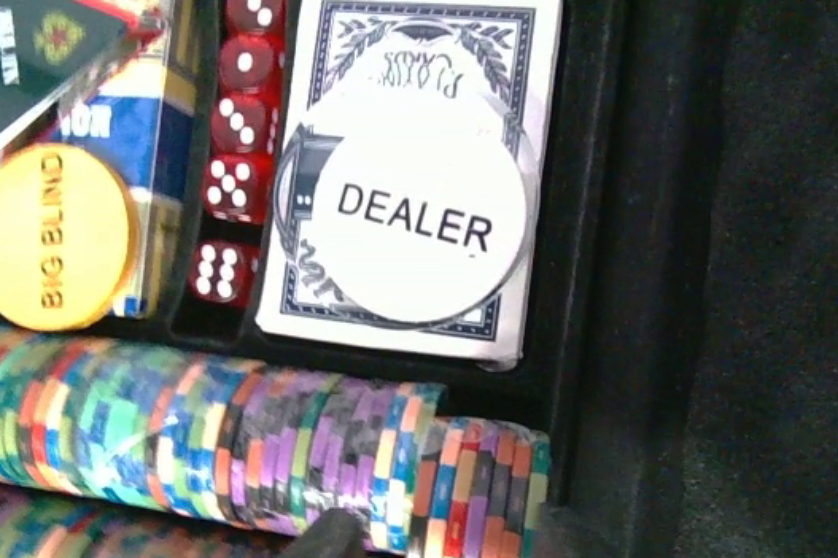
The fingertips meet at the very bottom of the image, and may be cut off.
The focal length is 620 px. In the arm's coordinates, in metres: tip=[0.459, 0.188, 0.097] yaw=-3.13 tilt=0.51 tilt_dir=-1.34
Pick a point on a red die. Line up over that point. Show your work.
Red die: at (237, 178)
Where the gripper would land: (462, 507)
Gap right in the image ≈ -0.061 m
Gap up in the image ≈ 0.075 m
Image right, in the arm's axes = (cos(yaw), sin(yaw)) = (cos(-3.13), sin(-3.13)) = (-1.000, -0.012)
Image up, in the arm's axes = (-sin(yaw), cos(yaw)) = (0.012, -1.000)
Move = gap right × image right + gap up × image up = -0.061 × (-1.000, -0.012) + 0.075 × (0.012, -1.000) = (0.062, -0.074) m
New position = tip + move = (0.459, 0.188) + (0.062, -0.074) = (0.521, 0.114) m
Length of the move = √(0.062² + (-0.074)²) = 0.097 m
Lined up already (within 0.02 m)? 0.097 ≥ 0.02, so no
